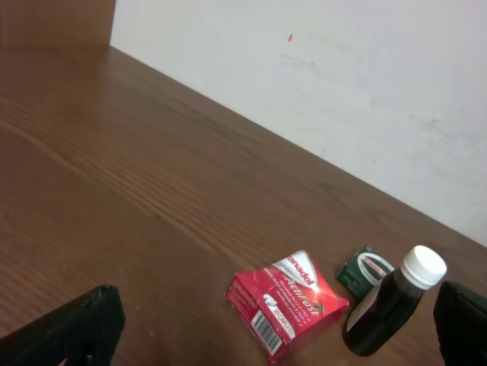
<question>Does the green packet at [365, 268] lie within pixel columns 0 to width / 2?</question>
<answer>no</answer>
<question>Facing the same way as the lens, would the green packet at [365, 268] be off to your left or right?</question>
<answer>right</answer>
